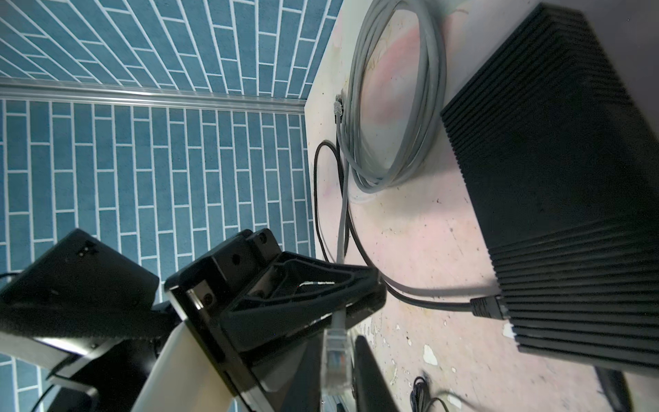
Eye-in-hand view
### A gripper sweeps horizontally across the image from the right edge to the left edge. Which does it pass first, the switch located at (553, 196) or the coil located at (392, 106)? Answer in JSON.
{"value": "the switch"}

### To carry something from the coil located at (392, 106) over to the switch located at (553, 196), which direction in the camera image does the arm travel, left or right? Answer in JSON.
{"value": "right"}

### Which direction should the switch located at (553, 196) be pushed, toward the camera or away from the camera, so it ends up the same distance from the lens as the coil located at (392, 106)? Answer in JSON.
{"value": "away from the camera"}

